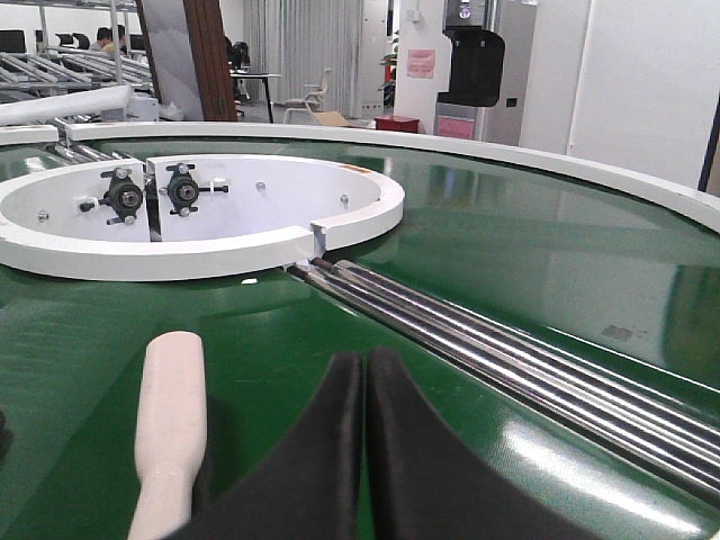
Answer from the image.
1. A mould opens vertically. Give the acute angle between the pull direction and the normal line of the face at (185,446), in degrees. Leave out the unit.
24
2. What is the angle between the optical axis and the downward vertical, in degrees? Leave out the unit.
68
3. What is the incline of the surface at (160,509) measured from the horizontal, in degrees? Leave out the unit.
3
